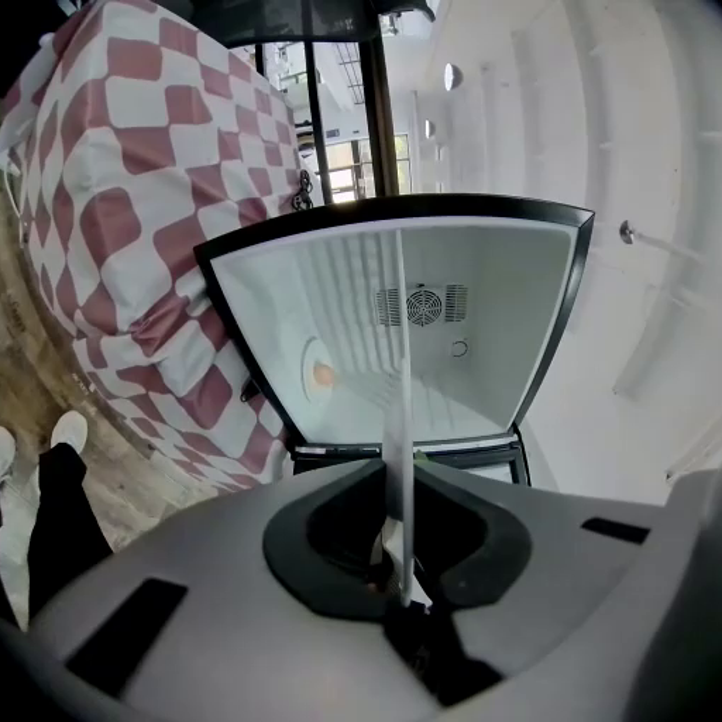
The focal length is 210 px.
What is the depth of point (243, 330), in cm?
25.4
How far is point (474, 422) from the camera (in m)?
0.409
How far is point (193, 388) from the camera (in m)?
0.208
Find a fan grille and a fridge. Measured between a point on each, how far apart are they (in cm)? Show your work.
Fan grille: pixel (423, 305), depth: about 43.0 cm
Fridge: pixel (451, 292), depth: about 42.6 cm
Gap in the image plane: about 6.6 cm
Depth gap = 43.0 - 42.6 = 0.4 cm
Straight-line distance = sqrt(gap in the image plane^2 + depth gap^2) = sqrt(6.6^2 + 0.4^2) = 6.6 cm
